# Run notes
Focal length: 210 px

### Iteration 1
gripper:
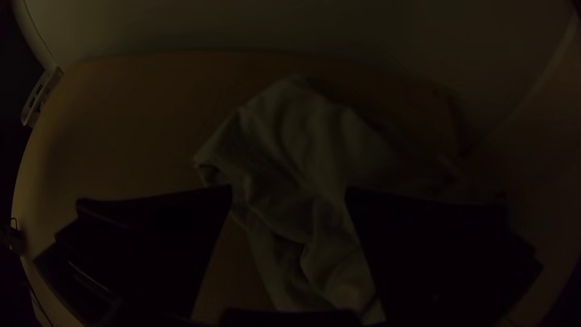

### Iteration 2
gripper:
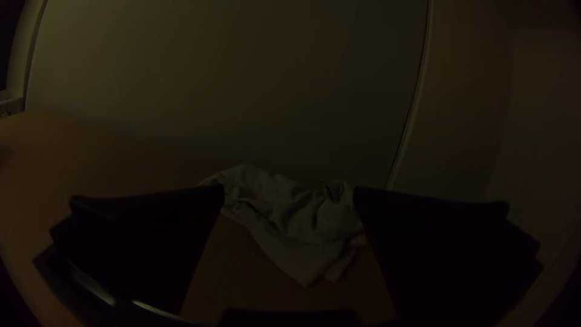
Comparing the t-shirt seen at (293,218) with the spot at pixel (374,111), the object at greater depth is the spot at pixel (374,111).
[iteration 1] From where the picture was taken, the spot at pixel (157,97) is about 27.8 cm away.
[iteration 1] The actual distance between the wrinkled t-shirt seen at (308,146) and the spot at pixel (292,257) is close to 10.6 cm.
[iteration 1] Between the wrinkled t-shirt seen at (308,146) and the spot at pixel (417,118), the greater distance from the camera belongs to the spot at pixel (417,118).
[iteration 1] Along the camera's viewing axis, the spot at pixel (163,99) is 27.4 cm out.
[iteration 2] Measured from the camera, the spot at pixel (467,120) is 63.8 cm away.
